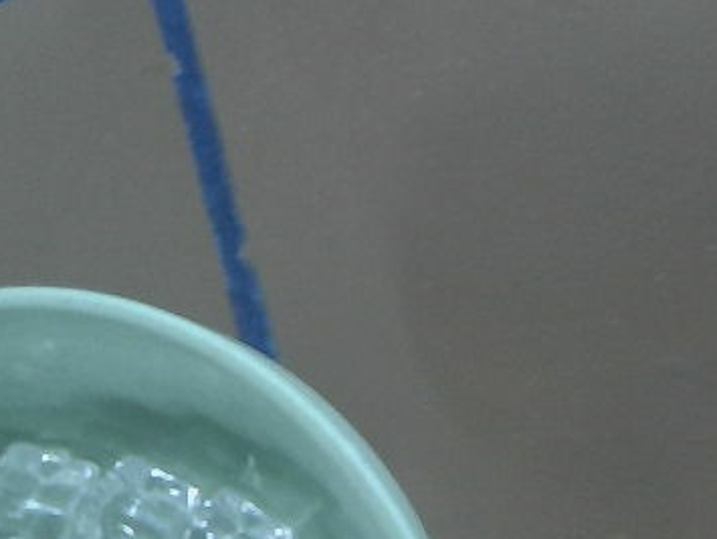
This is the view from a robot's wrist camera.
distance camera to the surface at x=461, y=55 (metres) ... 0.247
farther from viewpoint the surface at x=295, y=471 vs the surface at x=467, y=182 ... surface at x=467, y=182
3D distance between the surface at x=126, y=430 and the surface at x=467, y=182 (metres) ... 0.108
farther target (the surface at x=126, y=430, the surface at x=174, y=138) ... surface at x=174, y=138
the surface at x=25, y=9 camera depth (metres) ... 0.286
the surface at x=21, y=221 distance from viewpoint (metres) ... 0.288
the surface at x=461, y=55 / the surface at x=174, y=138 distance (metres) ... 0.087
